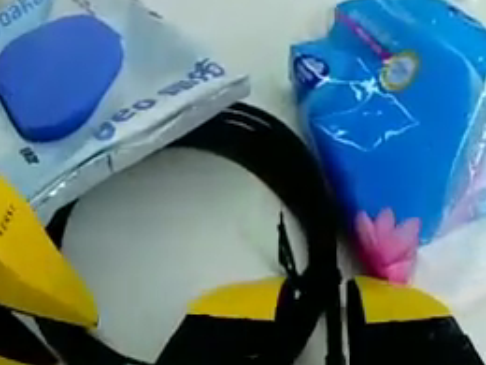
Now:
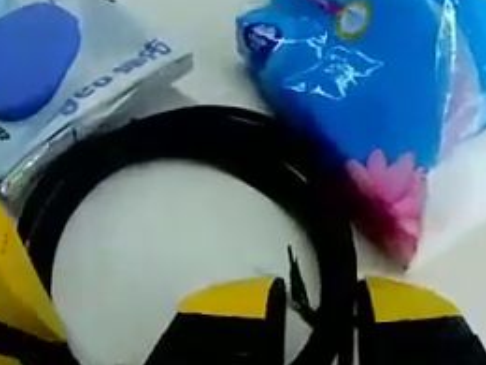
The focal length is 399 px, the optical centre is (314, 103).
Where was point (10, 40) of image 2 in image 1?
[47, 53]
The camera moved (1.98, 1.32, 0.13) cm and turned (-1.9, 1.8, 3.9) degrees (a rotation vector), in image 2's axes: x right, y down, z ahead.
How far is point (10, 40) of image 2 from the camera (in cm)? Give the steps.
Match in image 1: (47, 53)
Lens distortion: too large to triangulate
Estimated depth ≈ 18.6 cm
